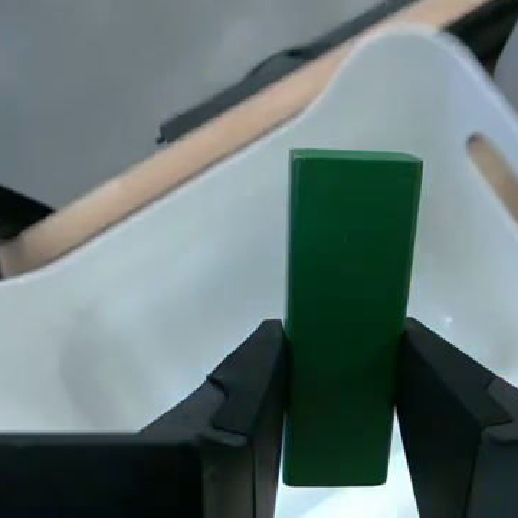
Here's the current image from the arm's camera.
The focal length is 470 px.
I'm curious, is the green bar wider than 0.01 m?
yes

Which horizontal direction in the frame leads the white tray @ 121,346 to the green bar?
right

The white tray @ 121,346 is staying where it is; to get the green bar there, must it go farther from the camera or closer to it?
farther

